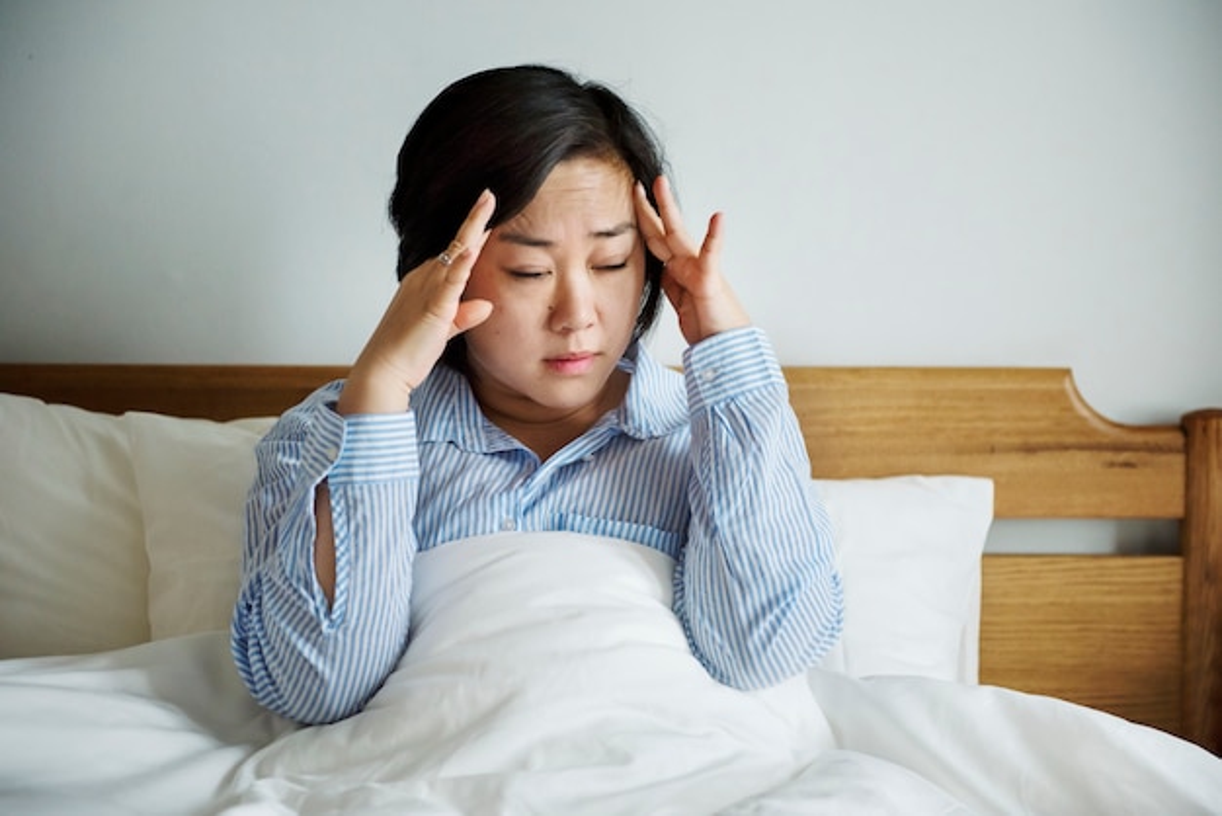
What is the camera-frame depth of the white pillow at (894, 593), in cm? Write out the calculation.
Edges: (906, 476), (904, 675)
Actual span across the view: about 23.5 cm
Span in the image = sqrt((906 - 904)^2 + (675 - 476)^2) = 199 px
Focal length: about 1160 px
Distance = focal length * actual span / span in the image = 1160 * 23.5 / 199 = 137.0 cm
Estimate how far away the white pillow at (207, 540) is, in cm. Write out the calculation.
Edges: (196, 420), (186, 635)
Actual span across the view: about 24.2 cm
Span in the image = sqrt((196 - 186)^2 + (635 - 420)^2) = 215 px
Distance = focal length * actual span / span in the image = 1160 * 24.2 / 215 = 130.6 cm
